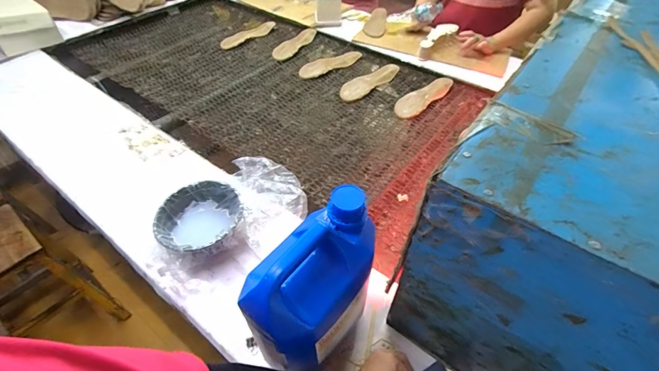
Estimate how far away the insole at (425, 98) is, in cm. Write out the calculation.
Edges: (394, 112), (453, 81)
Physical size: about 21.3 cm
Apparent size = sqrt((453 - 394)^2 + (112 - 81)^2) = 67 px
Focal length: about 330 px
Depth = focal length * physical size / apparent size = 330 * 21.3 / 67 = 104.9 cm
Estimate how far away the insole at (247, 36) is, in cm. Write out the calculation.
Edges: (219, 45), (275, 23)
Physical size: about 25.2 cm
Apparent size = sqrt((275 - 219)^2 + (45 - 23)^2) = 60 px
Depth = focal length * physical size / apparent size = 330 * 25.2 / 60 = 138.6 cm
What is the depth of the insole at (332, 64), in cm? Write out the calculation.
Edges: (298, 74), (361, 53)
Physical size: about 24.4 cm
Apparent size = sqrt((361 - 298)^2 + (74 - 53)^2) = 66 px
Depth = focal length * physical size / apparent size = 330 * 24.4 / 66 = 122.0 cm
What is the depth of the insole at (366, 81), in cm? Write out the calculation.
Edges: (340, 97), (399, 66)
Physical size: about 22.7 cm
Apparent size = sqrt((399 - 340)^2 + (97 - 66)^2) = 67 px
Depth = focal length * physical size / apparent size = 330 * 22.7 / 67 = 111.8 cm
